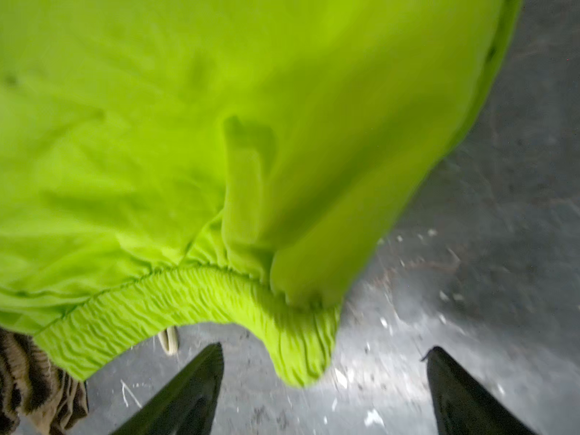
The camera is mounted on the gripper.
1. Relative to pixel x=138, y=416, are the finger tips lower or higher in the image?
higher
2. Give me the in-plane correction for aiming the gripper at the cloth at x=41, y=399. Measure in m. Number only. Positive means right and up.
(-0.291, -0.183)
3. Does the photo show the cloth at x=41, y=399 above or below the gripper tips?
below
